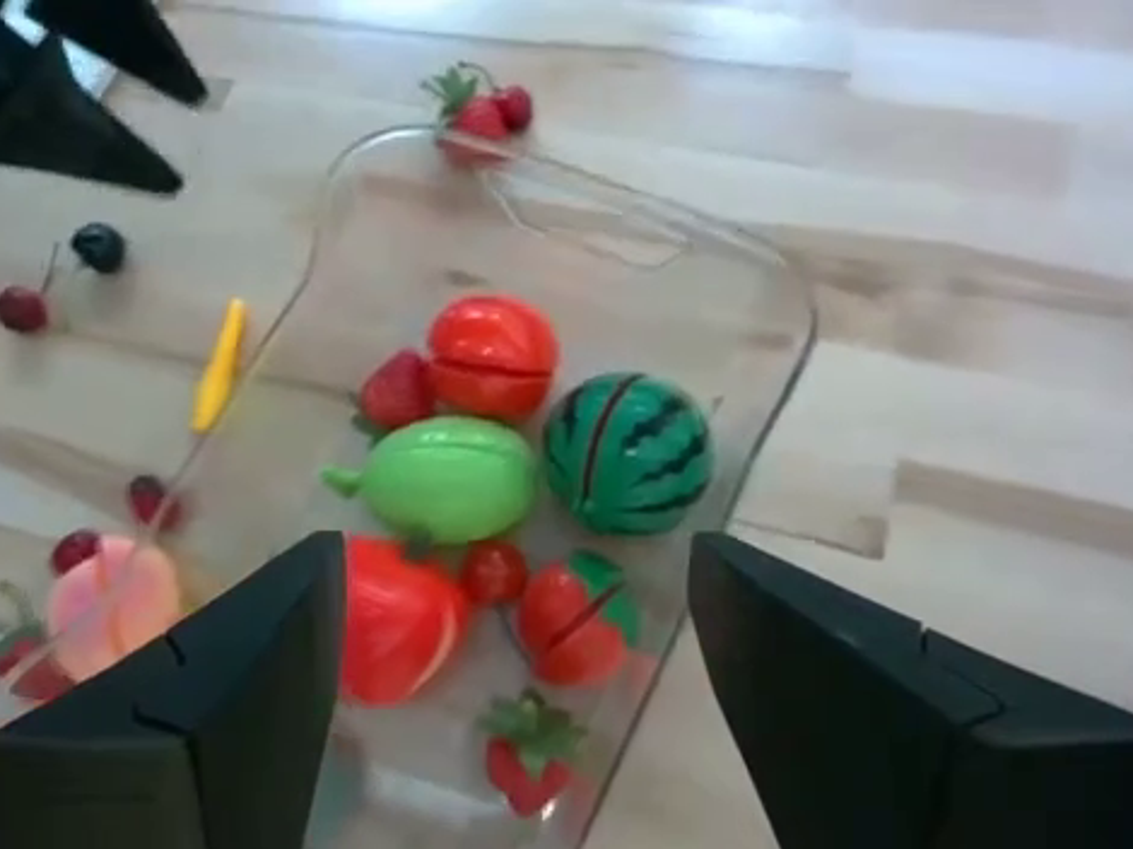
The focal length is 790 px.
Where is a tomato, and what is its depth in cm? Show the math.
Position in the image: (406, 606)
Opposite edges: (400, 700), (408, 558)
Apparent span = √((408 − 400)² + (700 − 558)²) = 142 px
Real span ≈ 4.9 cm
Distance = focal length × real span ÷ apparent span = 790 × 4.9 ÷ 142 = 27.3 cm
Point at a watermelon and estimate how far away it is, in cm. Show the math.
Position in the image: (625, 430)
Opposite edges: (546, 454), (712, 454)
Apparent span = 712 − 546 = 166 px
Real span ≈ 5.8 cm
Distance = focal length × real span ÷ apparent span = 790 × 5.8 ÷ 166 = 27.6 cm
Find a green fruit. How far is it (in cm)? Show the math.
Position in the image: (444, 483)
Opposite edges: (429, 420), (429, 541)
Apparent span = 541 − 420 = 121 px
Real span ≈ 4.5 cm
Distance = focal length × real span ÷ apparent span = 790 × 4.5 ÷ 121 = 29.4 cm
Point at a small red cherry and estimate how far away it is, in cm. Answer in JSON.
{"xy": [73, 551], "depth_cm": 32.8}
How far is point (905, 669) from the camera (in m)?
0.068
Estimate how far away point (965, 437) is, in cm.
31.2
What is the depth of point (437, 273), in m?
0.374
